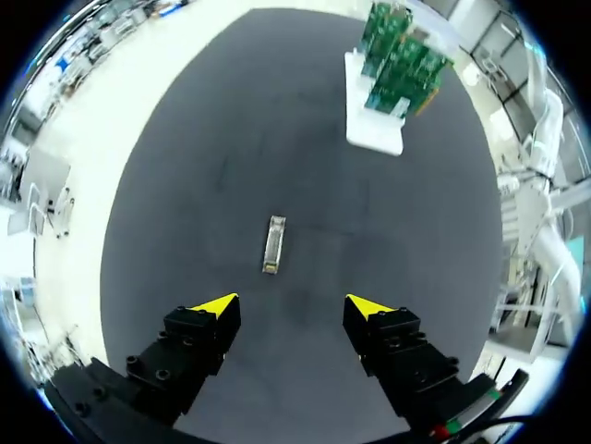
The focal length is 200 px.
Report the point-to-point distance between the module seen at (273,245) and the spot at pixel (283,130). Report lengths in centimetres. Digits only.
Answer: 14.1
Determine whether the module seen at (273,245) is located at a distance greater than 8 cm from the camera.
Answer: yes
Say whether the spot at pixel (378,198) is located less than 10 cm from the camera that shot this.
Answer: no
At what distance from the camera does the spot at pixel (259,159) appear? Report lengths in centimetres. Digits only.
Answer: 21.4
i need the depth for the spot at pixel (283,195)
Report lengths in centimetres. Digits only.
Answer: 20.8
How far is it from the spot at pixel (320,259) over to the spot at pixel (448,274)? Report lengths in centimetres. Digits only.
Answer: 18.5
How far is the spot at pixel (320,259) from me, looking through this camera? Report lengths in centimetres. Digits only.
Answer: 19.9
